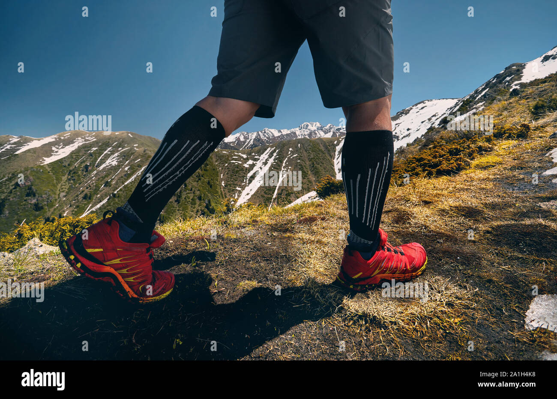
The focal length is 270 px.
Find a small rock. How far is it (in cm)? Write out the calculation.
Pixel: (35, 248)
Edges: (14, 251), (57, 247)
Span in pixels = sqrt((57 - 14)**2 + (251 - 247)**2) = 43 px
Actual span ~ 16.3 cm
Distance = focal length * actual span / span in pixels = 270 * 16.3 / 43 = 102.3 cm
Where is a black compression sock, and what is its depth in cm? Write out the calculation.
Pixel: (170, 170)
Edges: (123, 239), (210, 113)
Span in pixels = sqrt((210 - 123)**2 + (239 - 113)**2) = 153 px
Actual span ~ 34.9 cm
Distance = focal length * actual span / span in pixels = 270 * 34.9 / 153 = 61.6 cm
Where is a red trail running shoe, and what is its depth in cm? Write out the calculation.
Pixel: (118, 262)
Edges: (70, 237), (171, 289)
Span in pixels = sqrt((171 - 70)**2 + (289 - 237)**2) = 114 px
Actual span ~ 26.9 cm
Distance = focal length * actual span / span in pixels = 270 * 26.9 / 114 = 63.7 cm
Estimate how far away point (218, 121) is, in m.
0.62
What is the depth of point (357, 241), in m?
0.71
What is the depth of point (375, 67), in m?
0.59
